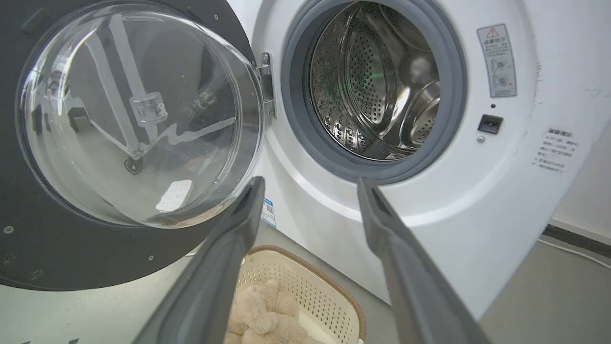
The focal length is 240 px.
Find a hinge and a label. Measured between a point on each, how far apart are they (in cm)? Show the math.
Hinge: at (264, 70), depth: about 49.8 cm
Label: at (493, 35), depth: about 25.2 cm
Gap across the image: about 30.1 cm
Depth gap = 49.8 - 25.2 = 24.6 cm
Straight-line distance = sqrt(gap across the image^2 + depth gap^2) = sqrt(30.1^2 + 24.6^2) = 38.9 cm
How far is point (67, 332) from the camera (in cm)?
53.3
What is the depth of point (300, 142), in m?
0.535
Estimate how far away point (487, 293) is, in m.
0.368
